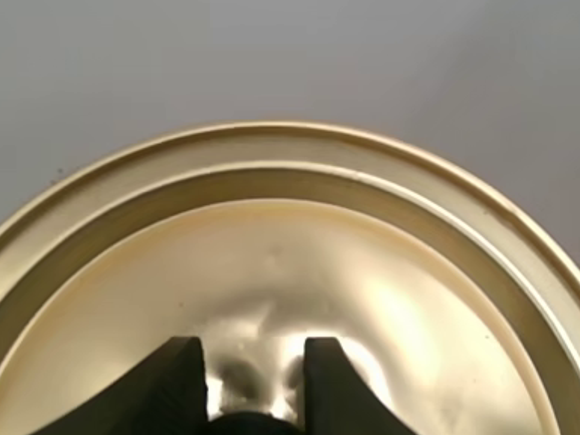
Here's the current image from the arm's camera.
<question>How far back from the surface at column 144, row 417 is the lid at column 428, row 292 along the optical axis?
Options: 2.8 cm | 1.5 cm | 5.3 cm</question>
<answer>5.3 cm</answer>
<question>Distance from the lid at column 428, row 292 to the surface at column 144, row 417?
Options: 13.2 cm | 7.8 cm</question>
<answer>7.8 cm</answer>
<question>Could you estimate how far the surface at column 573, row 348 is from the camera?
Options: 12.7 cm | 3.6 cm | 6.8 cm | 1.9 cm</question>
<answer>12.7 cm</answer>
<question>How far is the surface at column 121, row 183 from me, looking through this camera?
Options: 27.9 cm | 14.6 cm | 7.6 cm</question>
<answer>14.6 cm</answer>
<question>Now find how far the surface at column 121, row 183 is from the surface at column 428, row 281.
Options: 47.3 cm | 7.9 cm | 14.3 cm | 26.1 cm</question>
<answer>7.9 cm</answer>
